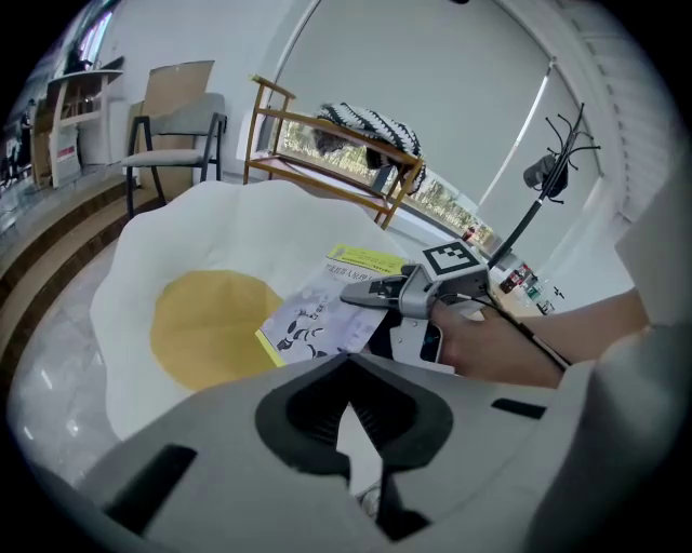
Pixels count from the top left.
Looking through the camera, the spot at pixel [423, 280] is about 16.4 cm away.
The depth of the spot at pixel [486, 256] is 143.1 cm.
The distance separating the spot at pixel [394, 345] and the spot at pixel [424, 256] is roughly 10.8 cm.
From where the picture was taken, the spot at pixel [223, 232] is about 41.4 cm away.
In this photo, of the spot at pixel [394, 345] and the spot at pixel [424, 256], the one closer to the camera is the spot at pixel [394, 345].
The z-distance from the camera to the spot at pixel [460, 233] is 135.0 cm.
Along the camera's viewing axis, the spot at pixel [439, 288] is 16.0 cm out.
